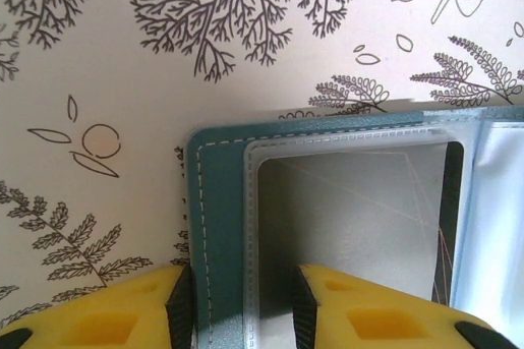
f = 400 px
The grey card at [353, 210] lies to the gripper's right.
